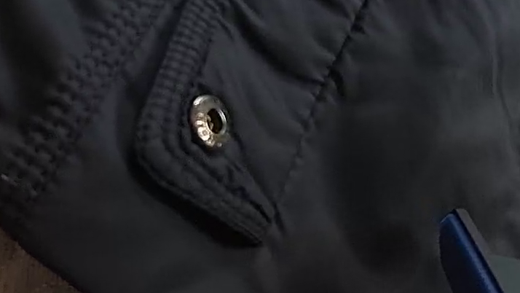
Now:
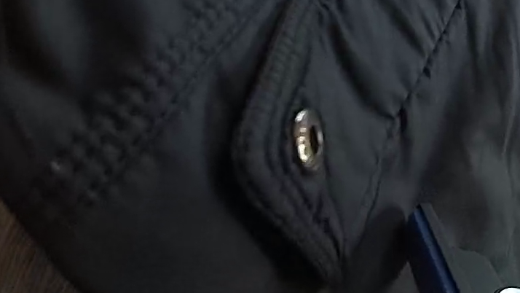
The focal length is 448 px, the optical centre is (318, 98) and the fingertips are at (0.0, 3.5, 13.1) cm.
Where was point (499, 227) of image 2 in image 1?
[497, 162]
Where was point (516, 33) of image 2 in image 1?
out of view
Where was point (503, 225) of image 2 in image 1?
[503, 160]
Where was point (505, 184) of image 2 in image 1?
[499, 118]
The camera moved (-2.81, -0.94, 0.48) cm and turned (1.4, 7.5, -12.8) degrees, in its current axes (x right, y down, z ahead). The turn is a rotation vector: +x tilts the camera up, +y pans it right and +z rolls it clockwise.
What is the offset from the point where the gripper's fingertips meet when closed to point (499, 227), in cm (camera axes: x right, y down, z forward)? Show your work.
Match in image 1: (497, 162)
Lens distortion: too large to triangulate
Depth by eye ≈ 14.3 cm
Right of the camera ≈ 6.3 cm
Down from the camera ≈ 4.5 cm
From the fingertips = (right, down, depth) - fingertips = (6.3, 4.5, 14.3) - (0.0, 3.5, 13.1) = (6.3, 1.0, 1.2) cm
Between the fingers? no
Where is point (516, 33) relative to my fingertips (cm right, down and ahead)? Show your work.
Match in image 1: out of view, so can't triangulate
Depth by eye ≈ 15.4 cm
Right of the camera ≈ 7.4 cm
Down from the camera ≈ -2.4 cm
From the fingertips = (right, down, depth) - fingertips = (7.4, -2.4, 15.4) - (0.0, 3.5, 13.1) = (7.4, -5.9, 2.3) cm
Between the fingers? no
